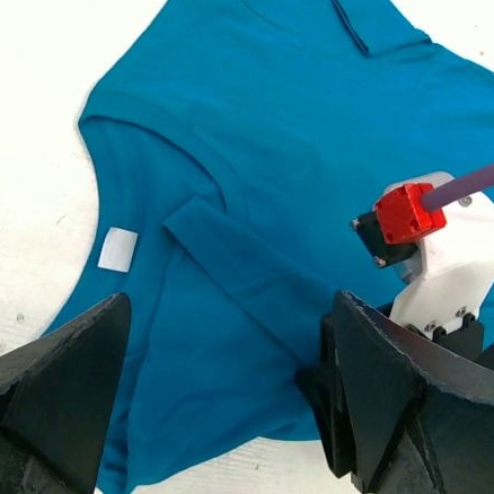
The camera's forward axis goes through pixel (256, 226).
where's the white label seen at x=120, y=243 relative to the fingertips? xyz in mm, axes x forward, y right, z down (127, -77, -14)
